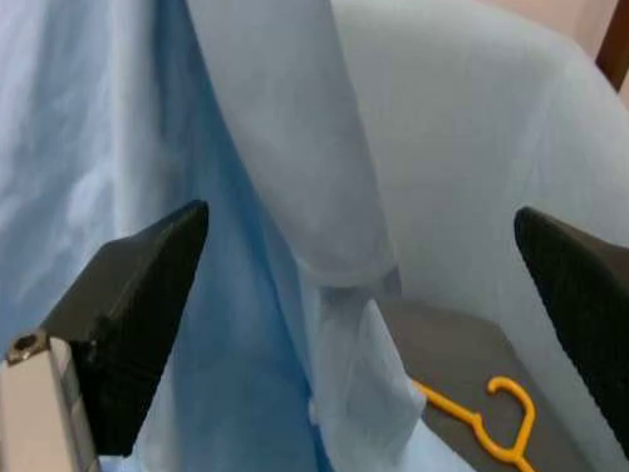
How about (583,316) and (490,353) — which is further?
(490,353)

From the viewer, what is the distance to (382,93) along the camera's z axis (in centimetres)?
54.4

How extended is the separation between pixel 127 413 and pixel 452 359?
557mm

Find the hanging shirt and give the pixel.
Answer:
(244, 156)

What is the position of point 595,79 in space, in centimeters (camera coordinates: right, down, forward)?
(41.6, -17.3, 58.0)

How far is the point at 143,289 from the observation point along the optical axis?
0.092 m

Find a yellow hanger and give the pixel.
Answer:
(497, 450)

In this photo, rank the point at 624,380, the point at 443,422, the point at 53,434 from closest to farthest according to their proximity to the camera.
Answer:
the point at 53,434, the point at 624,380, the point at 443,422

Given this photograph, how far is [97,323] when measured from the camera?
0.264ft

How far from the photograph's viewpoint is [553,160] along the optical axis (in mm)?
585

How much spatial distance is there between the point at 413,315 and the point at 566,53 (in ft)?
1.241

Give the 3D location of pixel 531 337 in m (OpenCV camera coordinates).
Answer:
(0.328, 0.114, 0.604)

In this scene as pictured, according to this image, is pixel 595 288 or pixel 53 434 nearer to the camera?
pixel 53 434

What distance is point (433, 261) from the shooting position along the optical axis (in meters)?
0.656

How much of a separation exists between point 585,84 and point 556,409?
0.352 m

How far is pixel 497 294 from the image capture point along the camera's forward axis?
668 millimetres

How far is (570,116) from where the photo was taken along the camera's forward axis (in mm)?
570

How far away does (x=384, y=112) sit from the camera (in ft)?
1.816

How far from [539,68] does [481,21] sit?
10.1cm
